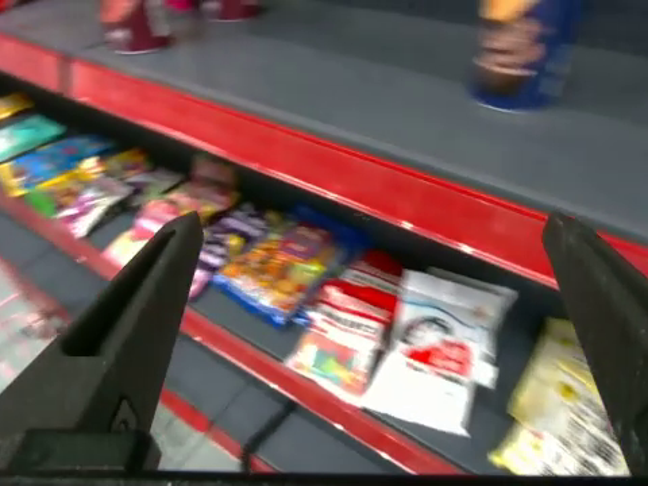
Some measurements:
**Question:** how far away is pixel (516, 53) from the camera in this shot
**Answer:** 325 mm

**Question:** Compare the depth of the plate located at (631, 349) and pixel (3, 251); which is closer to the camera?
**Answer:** No plate in view

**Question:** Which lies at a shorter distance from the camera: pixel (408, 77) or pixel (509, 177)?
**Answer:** Pixel (509, 177)

